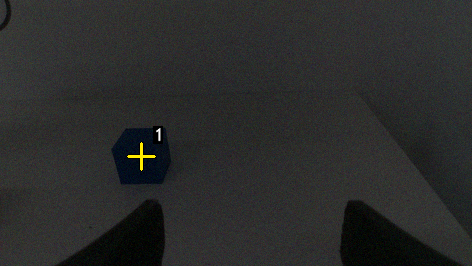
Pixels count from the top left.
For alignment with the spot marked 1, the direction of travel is left.
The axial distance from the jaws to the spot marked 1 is twenty-six centimetres.
